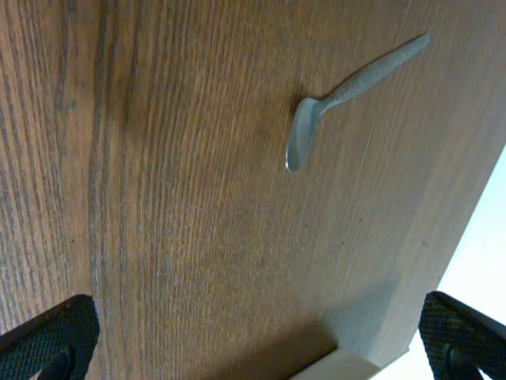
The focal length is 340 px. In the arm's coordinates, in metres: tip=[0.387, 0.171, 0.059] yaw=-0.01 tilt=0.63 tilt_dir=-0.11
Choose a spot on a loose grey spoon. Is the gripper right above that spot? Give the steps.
Loose grey spoon: at (363, 80)
Spot straight below the gripper: (161, 201)
Error right in the picture: about 0.117 m
Error up in the picture: about 0.037 m
Picture right, in the arm's axes = (cos(yaw), sin(yaw)) = (cos(-0.01), sin(-0.01)) = (1.000, -0.010)
Picture up, in the arm's axes = (-sin(yaw), cos(yaw)) = (0.010, 1.000)
Move = error right * picture right + error up * picture up = 0.117 * (1.000, -0.010) + 0.037 * (0.010, 1.000) = (0.117, 0.036) m
Goal = tip + move = (0.387, 0.171) + (0.117, 0.036) = (0.504, 0.207) m
Length of the move = sqrt(0.117^2 + 0.036^2) = 0.122 m
Lined up (within 0.02 m)? 0.122 >= 0.02, so no
